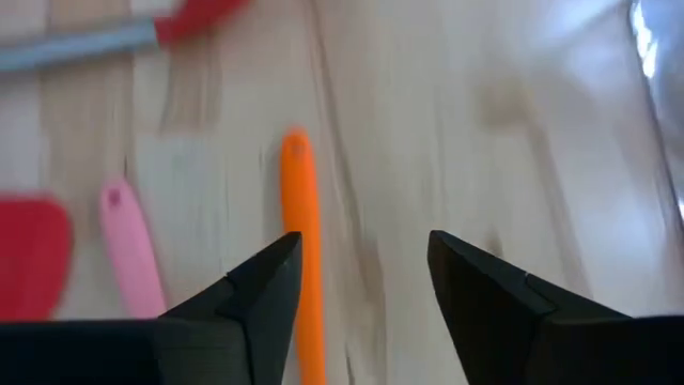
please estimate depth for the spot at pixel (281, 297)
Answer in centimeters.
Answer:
approx. 8cm
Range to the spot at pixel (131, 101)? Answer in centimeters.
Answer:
approx. 18cm
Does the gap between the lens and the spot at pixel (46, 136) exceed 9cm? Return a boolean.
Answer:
true
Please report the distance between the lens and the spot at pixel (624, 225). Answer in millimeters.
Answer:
approx. 192mm
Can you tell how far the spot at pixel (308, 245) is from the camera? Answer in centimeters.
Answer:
approx. 17cm
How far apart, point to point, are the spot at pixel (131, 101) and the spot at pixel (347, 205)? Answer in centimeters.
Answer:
approx. 12cm
